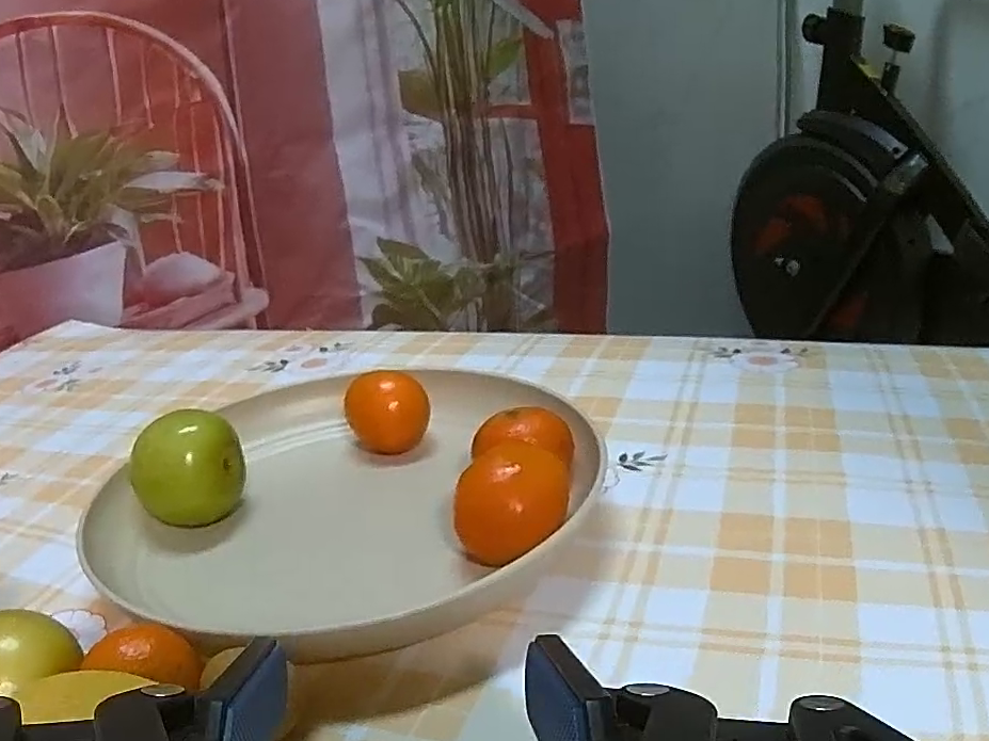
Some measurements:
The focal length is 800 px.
[request] The green fruit seen at [185, 465] — how wide is it in reality?
[reply] I'd estimate 5cm.
[request] Which of the orange seen at [510, 494] and the large lemon seen at [72, 691] is the camera farther from?
[reply] It's the orange.
